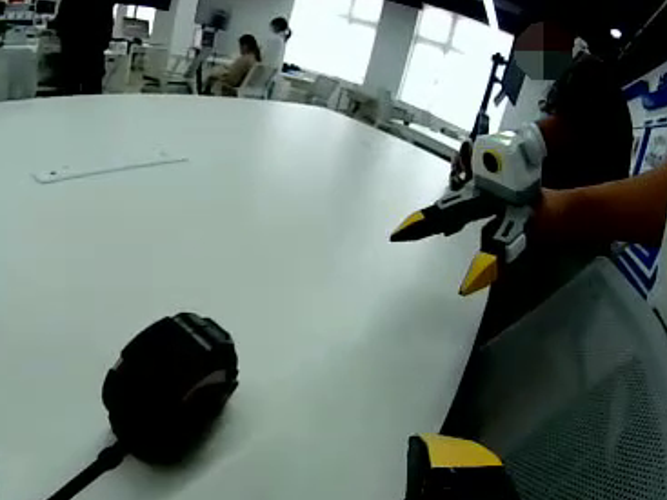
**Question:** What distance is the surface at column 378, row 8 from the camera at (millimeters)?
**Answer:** 5269 millimeters.

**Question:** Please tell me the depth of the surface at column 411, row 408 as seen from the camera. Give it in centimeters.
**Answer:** About 33.7 centimeters.

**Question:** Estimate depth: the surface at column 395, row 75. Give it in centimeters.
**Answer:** Roughly 549.2 centimeters.

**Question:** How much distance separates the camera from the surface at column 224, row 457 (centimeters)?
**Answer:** Somewhere near 22.6 centimeters.

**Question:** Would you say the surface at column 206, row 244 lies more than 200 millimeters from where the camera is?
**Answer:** Yes

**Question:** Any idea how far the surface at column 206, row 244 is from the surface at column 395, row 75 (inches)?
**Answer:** Close to 229.1 inches.

